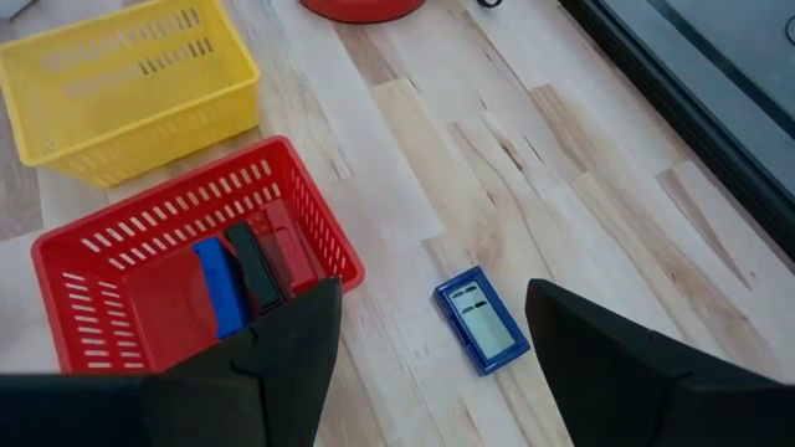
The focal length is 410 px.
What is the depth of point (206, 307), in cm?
26.5
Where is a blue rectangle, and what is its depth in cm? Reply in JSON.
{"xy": [482, 320], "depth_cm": 26.0}
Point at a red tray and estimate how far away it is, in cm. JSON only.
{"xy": [87, 242], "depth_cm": 23.7}
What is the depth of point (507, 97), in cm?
35.6
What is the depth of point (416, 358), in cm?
25.9
